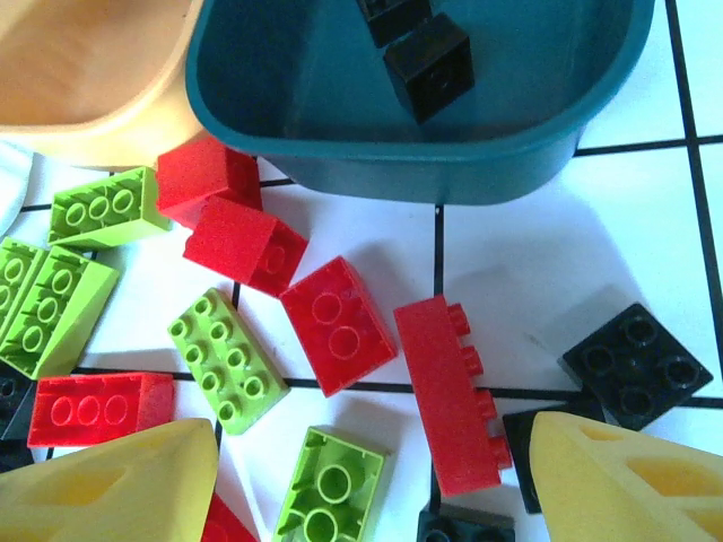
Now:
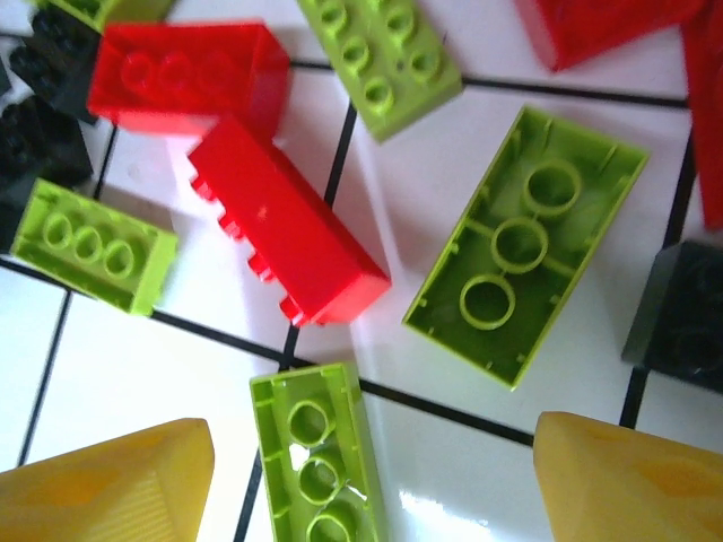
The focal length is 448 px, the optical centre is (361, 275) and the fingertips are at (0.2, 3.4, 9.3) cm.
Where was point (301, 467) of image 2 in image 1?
out of view
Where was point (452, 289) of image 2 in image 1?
out of view
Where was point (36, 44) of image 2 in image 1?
out of view
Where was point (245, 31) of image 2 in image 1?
[133, 379]
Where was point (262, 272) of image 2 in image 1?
out of view
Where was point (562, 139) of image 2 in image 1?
[336, 445]
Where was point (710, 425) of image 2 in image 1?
out of view
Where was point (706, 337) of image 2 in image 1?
out of view
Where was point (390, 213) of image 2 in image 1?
[254, 490]
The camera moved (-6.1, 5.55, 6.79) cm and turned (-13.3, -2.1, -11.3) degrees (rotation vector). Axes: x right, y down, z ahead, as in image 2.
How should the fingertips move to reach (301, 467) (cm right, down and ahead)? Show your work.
Match in image 1: out of view, so can't triangulate
Estimated depth ≈ 13.2 cm
Right of the camera = (x - centre x) · depth / focal length = (301 - 361) · 13.2 / 448 = -1.8 cm
Down from the camera = (y - centre y) · depth / focal length = (467 - 275) · 13.2 / 448 = 5.7 cm
From the fingertips = (right, down, depth) - fingertips = (-1.8, 5.7, 13.2) - (0.2, 3.4, 9.3) = (-2.0, 2.3, 3.9) cm
Would the fingertips close on that exact spot? no
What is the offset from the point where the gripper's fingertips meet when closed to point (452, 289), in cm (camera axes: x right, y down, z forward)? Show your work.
Match in image 1: out of view, so can't triangulate
Estimated depth ≈ 12.1 cm
Right of the camera = (x - centre x) · depth / focal length = (452 - 361) · 12.1 / 448 = 2.5 cm
Down from the camera = (y - centre y) · depth / focal length = (289 - 275) · 12.1 / 448 = 0.4 cm
From the fingertips = (right, down, depth) - fingertips = (2.5, 0.4, 12.1) - (0.2, 3.4, 9.3) = (2.3, -3.0, 2.8) cm
Would the fingertips close on that exact spot? no
